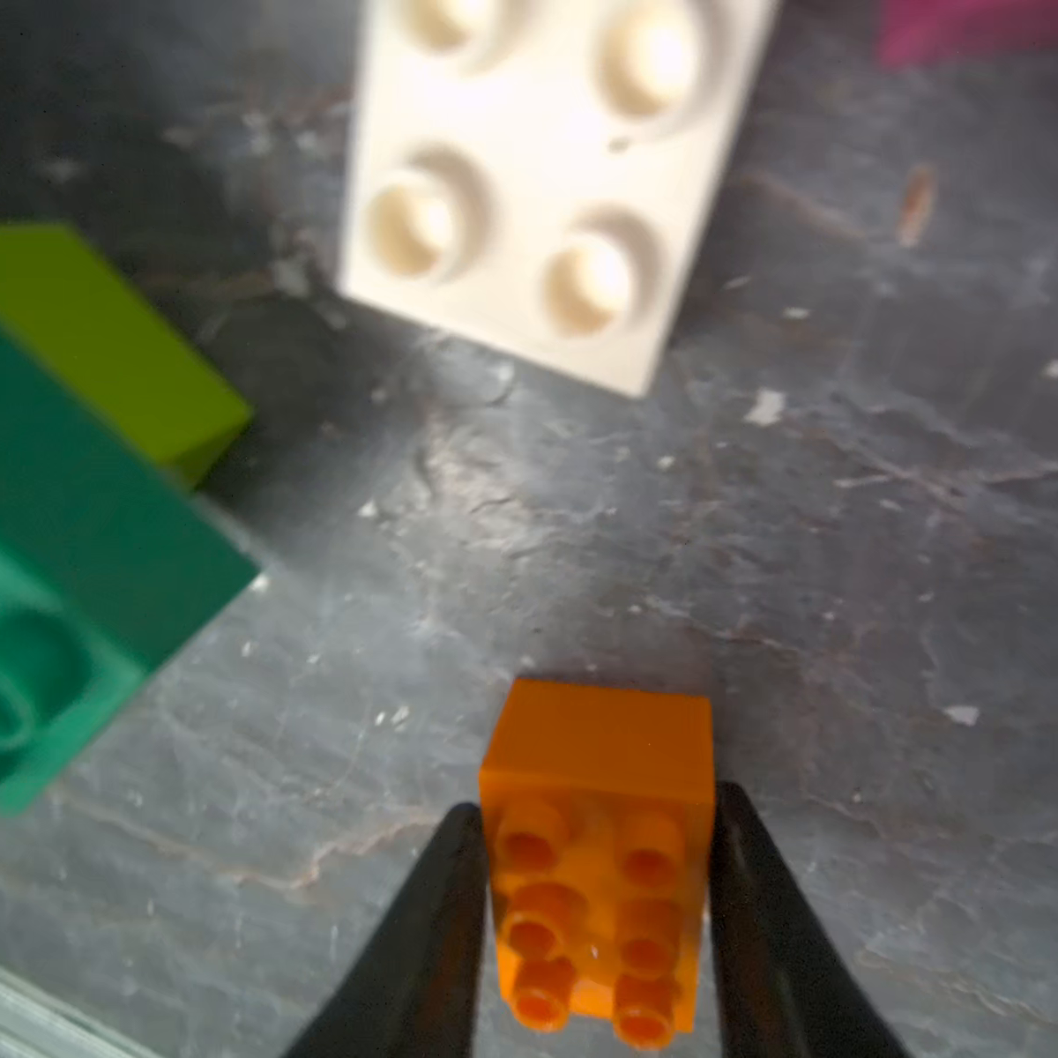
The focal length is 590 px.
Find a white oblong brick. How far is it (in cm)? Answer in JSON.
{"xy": [540, 183], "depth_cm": 5.4}
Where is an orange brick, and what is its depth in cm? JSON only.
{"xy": [599, 760], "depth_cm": 8.3}
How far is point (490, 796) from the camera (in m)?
0.084
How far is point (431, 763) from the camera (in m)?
0.108
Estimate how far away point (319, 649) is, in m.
0.102
